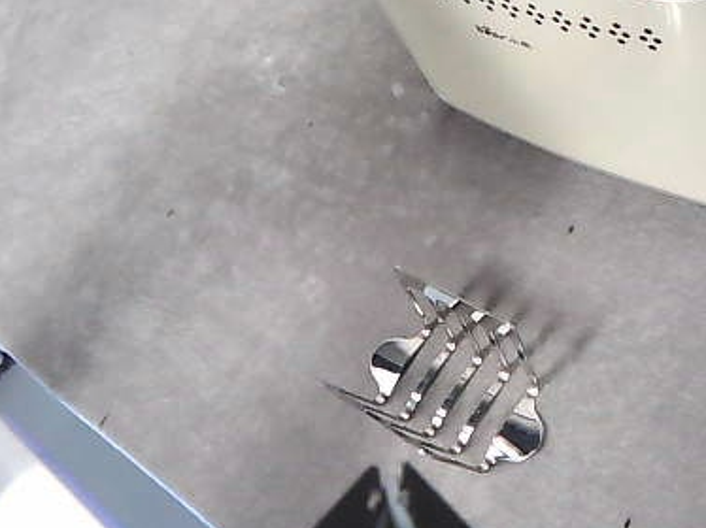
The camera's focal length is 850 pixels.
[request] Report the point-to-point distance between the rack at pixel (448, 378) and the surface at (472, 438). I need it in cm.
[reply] around 3.8 cm
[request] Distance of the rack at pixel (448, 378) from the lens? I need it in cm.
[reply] around 46.4 cm
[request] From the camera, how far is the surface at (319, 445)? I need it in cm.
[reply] around 48.3 cm
